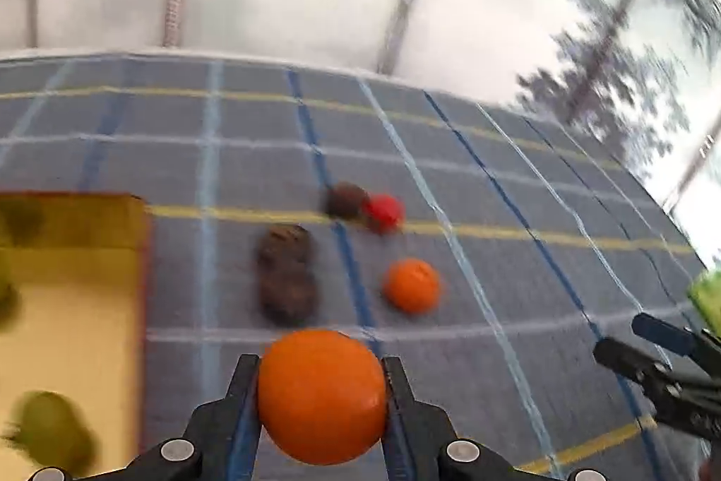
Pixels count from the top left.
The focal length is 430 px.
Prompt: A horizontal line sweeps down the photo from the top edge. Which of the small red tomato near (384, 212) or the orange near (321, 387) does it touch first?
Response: The small red tomato

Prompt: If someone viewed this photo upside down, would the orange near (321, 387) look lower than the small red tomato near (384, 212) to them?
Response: No

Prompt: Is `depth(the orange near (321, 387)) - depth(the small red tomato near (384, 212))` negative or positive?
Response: Negative

